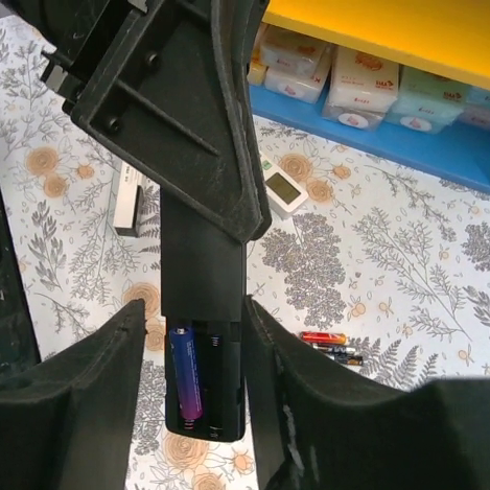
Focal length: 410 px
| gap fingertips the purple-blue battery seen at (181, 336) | 3.0 cm |
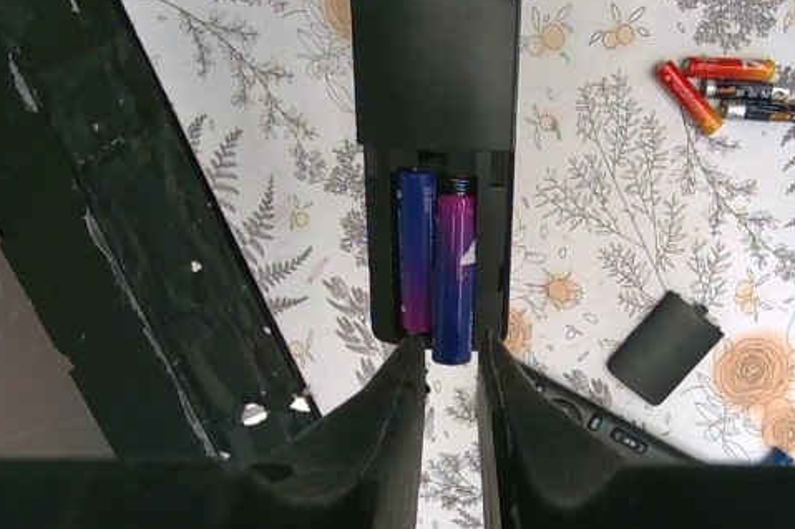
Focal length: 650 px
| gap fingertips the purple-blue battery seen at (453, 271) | 2.2 cm |
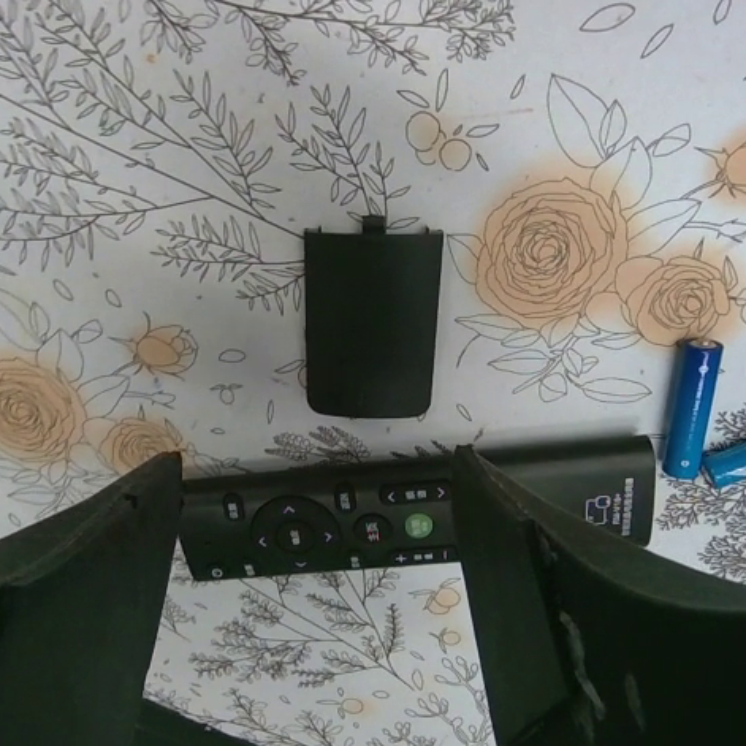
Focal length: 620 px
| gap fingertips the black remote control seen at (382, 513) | 5.6 cm |
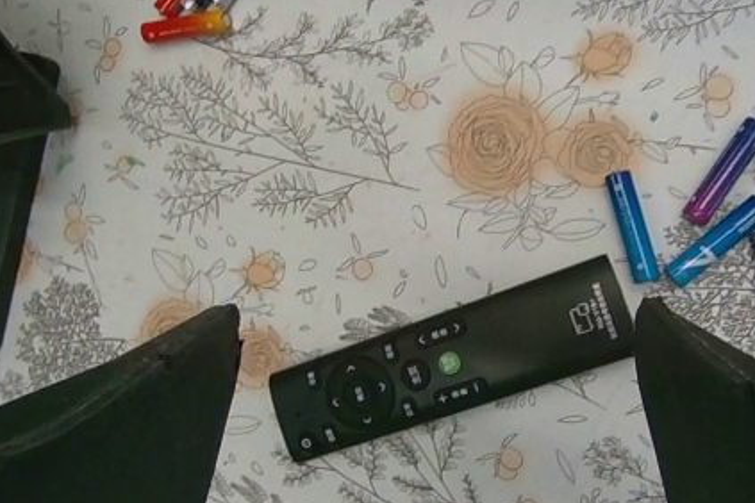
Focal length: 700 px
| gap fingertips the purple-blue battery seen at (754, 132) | 16.4 cm |
